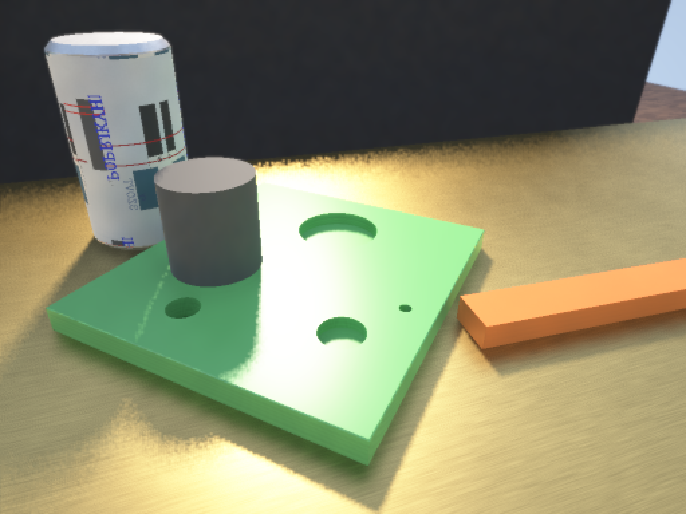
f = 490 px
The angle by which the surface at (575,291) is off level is 0 deg.
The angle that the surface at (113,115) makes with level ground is 90 deg.
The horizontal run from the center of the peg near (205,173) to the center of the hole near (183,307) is 4.4 cm.
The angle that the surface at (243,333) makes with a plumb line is 90 deg.
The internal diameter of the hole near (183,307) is 1.7 cm.
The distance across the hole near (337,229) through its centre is 5.0 cm.
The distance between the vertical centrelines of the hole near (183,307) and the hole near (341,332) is 8.0 cm.
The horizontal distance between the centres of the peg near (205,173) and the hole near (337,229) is 8.0 cm.
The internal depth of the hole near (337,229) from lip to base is 0.9 cm.
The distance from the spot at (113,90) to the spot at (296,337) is 16.7 cm.
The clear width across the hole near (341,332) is 2.4 cm.
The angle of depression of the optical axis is 30 deg.
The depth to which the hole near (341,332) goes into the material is 0.7 cm.
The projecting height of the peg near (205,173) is 5.3 cm.
